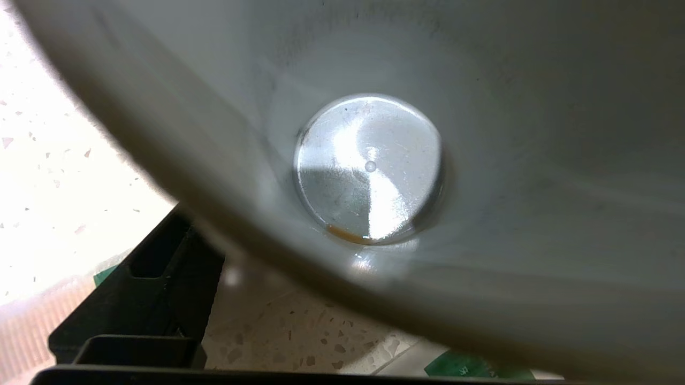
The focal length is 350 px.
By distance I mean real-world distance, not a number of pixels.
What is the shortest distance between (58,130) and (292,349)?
119 mm

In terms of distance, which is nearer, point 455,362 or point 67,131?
point 455,362

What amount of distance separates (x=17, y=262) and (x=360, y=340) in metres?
0.12

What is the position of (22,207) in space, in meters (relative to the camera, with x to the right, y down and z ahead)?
(-0.115, 0.004, 0.124)

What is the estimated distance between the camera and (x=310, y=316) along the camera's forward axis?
0.393 feet

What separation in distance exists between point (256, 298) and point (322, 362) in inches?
1.24

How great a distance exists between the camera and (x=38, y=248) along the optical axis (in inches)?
4.79

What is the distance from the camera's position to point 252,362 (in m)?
0.12

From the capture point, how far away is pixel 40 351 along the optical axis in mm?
113

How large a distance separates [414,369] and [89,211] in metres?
0.13

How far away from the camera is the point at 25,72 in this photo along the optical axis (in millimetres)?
131

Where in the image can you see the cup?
(370, 166)

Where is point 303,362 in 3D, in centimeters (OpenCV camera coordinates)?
(-1.3, 5.7, 11.7)

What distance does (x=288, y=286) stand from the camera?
121 mm

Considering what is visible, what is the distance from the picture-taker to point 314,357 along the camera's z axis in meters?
0.12

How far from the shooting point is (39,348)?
0.11m
